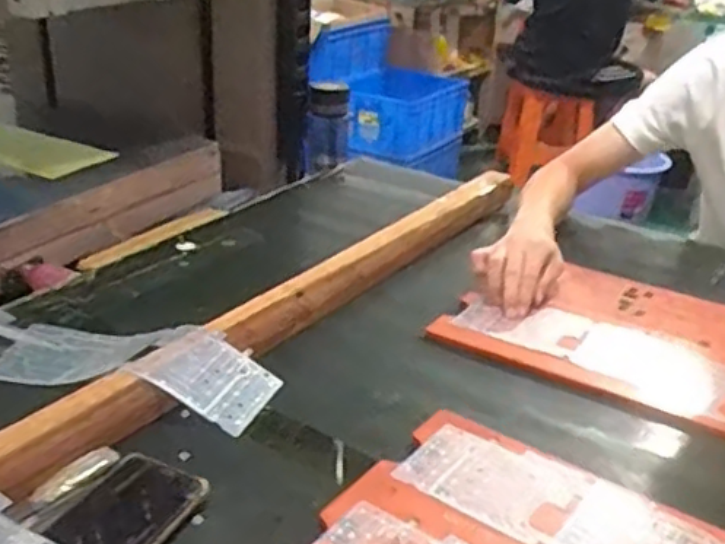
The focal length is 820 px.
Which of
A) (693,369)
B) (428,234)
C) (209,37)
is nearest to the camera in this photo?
(693,369)

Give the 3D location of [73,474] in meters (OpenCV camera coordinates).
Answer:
(-0.218, 0.153, 0.607)

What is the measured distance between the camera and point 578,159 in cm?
115.4

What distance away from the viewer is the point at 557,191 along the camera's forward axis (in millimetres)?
1120

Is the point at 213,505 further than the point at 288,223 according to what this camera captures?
No

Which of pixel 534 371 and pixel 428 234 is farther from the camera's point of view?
pixel 428 234

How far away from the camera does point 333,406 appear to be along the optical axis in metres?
0.736

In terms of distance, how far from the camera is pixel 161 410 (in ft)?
2.265

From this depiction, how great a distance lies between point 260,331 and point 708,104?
0.702m

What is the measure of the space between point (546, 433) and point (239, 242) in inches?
18.73

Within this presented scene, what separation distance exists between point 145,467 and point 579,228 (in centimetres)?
75.0

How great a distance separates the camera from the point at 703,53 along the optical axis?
1.086 m

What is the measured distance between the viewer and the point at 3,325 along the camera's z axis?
82.3cm

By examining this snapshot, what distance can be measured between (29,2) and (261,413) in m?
0.544

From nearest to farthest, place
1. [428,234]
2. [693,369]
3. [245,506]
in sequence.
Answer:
[245,506] → [693,369] → [428,234]

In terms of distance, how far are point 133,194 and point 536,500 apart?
0.768 meters

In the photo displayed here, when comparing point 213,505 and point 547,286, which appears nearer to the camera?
point 213,505

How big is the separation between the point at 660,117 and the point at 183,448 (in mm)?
804

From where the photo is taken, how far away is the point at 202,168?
4.060 ft

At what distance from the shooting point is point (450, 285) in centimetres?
99.6

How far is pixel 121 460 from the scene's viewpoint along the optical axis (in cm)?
62.4

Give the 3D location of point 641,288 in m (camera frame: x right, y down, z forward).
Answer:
(0.327, 0.019, 0.965)

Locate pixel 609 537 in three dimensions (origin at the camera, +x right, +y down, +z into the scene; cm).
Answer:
(17.6, 18.9, 57.9)
